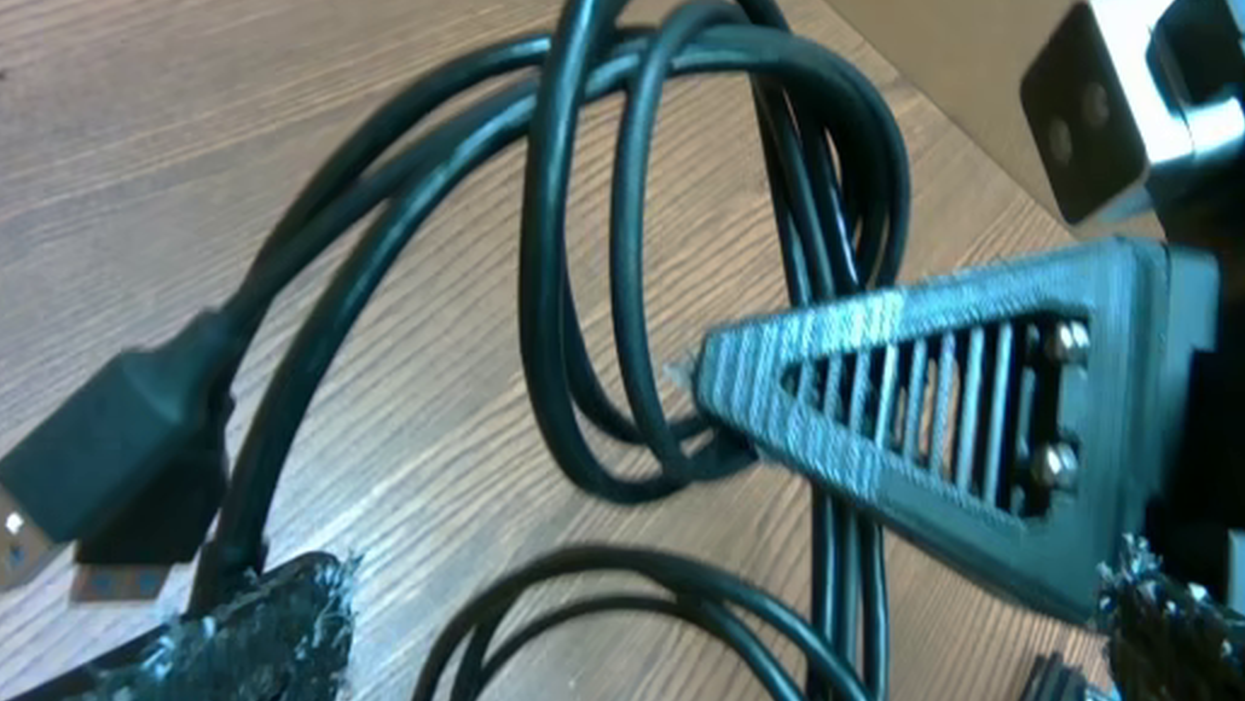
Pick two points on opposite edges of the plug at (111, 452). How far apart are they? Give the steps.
Real size ≈ 1.4 cm
Opposite edges: (67, 403), (144, 489)
Size in pixels = √((144 - 67)² + (489 - 403)²) = 115 px
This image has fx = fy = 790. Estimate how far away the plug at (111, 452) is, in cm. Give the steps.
Distance from the camera = focal length · real size / size in pixels = 790 · 1.4 / 115 = 9.6 cm
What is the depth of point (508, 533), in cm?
41.8
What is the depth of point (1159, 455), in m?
0.121
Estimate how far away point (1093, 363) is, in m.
0.126
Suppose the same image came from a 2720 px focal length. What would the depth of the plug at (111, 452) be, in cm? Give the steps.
Distance from the camera = focal length · real size / size in pixels = 2720 · 1.4 / 115 = 33.1 cm
